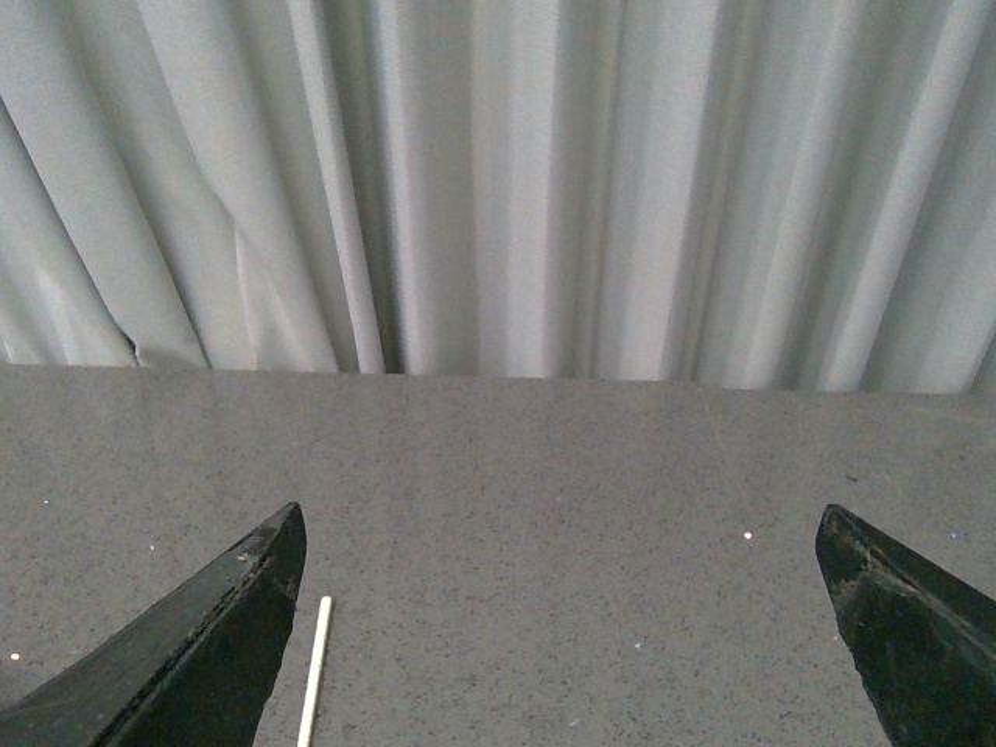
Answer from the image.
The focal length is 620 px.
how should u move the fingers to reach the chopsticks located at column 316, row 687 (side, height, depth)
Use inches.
Left: 4.7 in; down: 11.0 in; forward: 6.1 in.
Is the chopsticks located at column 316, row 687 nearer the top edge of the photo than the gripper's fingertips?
No.
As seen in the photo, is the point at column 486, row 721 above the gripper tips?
No.
